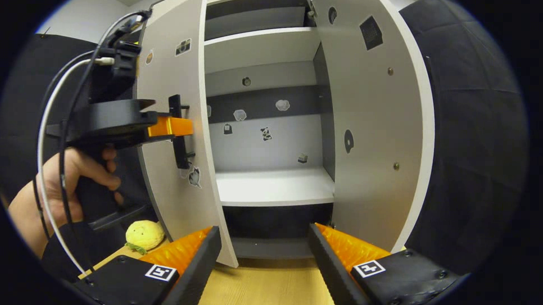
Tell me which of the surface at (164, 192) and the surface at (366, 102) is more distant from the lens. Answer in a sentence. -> For the surface at (164, 192) versus the surface at (366, 102), the deeper object is the surface at (164, 192).
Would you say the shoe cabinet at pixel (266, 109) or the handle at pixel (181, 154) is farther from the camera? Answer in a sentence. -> Measured from the camera, the farther of the shoe cabinet at pixel (266, 109) and the handle at pixel (181, 154) is the shoe cabinet.
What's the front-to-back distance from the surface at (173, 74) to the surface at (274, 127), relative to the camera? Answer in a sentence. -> The surface at (274, 127) is farther from the camera than the surface at (173, 74) by 38.4cm.
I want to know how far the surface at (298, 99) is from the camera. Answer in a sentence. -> The surface at (298, 99) is at a depth of 61.7cm.
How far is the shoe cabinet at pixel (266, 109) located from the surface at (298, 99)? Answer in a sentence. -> Between the shoe cabinet at pixel (266, 109) and the surface at (298, 99), the distance is 12.5cm.
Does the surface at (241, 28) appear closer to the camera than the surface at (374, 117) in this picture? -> No
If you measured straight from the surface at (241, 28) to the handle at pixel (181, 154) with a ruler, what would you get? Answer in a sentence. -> The 3D distance between the surface at (241, 28) and the handle at pixel (181, 154) comes to 61.2cm.
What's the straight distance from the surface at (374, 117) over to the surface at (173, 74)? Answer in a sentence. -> The surface at (374, 117) and the surface at (173, 74) sit about 33.3cm from each other.
